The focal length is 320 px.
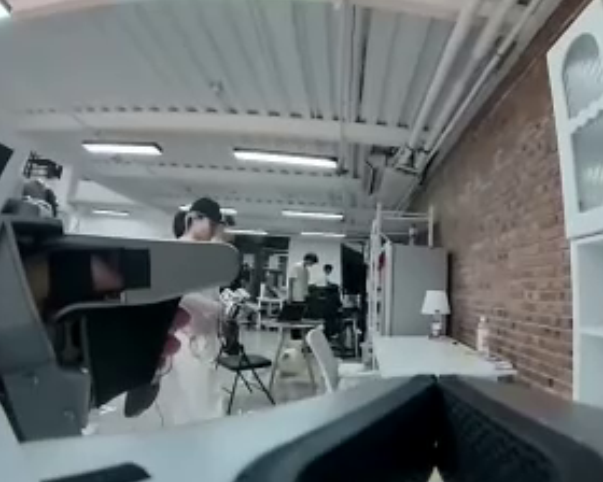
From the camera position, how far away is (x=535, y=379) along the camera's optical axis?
1240 millimetres

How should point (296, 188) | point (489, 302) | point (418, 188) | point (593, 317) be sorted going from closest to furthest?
point (593, 317), point (489, 302), point (418, 188), point (296, 188)

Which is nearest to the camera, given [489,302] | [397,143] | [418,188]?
[489,302]

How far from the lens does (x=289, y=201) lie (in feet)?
17.139

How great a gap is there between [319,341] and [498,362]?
0.985 meters

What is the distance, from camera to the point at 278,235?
510.6cm

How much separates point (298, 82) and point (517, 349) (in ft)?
9.177

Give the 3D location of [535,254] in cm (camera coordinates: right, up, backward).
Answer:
(111.5, -8.7, -130.2)

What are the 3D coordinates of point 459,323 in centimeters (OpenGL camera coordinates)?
(123.8, -70.7, -239.4)

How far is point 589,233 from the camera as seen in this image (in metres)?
0.587

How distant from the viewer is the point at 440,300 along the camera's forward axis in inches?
86.55

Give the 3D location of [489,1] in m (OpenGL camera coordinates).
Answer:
(0.959, 1.406, -1.361)

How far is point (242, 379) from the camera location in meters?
3.452

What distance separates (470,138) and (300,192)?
293.0cm

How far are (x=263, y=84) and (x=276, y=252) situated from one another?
2.618 m

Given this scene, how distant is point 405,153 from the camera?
309.4cm

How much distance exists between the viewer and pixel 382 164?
3.941 meters

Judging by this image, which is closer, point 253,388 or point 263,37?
point 263,37

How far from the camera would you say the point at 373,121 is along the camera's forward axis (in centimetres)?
339.1

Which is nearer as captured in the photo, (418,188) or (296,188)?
(418,188)

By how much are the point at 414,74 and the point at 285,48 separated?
3.562 feet

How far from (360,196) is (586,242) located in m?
4.196
